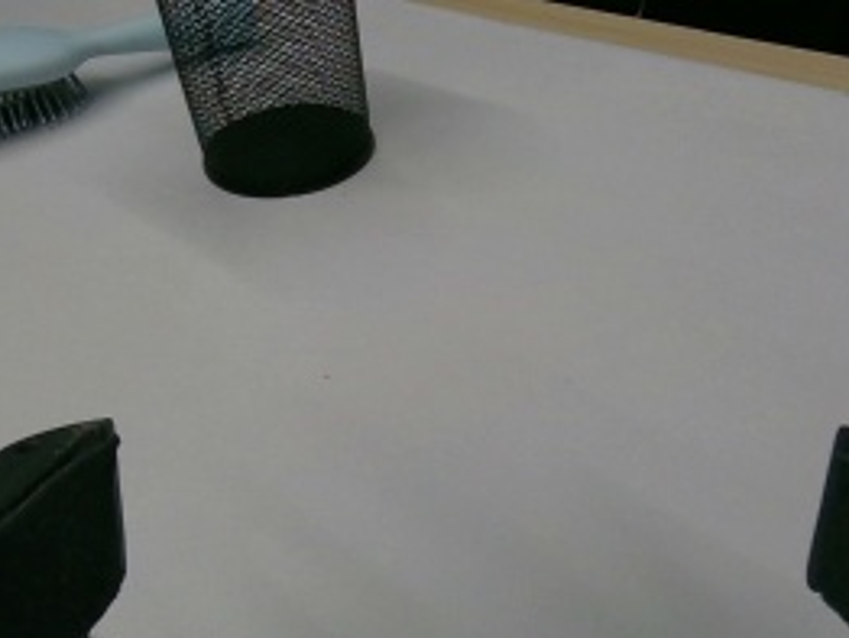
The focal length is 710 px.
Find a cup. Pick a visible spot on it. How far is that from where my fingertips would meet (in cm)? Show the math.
Where the fingertips would meet: at (450, 429), depth ~ 11.2 cm
Cup: at (264, 53), depth ~ 27.7 cm
Forward = object depth - fingertip depth = 27.7 - 11.2 = 16.5 cm
Right of the fingertips ~ -6.0 cm
Down from the fingertips ~ -13.9 cm
Straight-line distance = sqrt(forward**2 + right**2 + down**2) = sqrt(16.5**2 + (-6.0)**2 + (-13.9)**2) = 22.4 cm
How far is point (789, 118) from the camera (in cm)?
32.4
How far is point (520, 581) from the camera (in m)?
0.177
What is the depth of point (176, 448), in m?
0.220
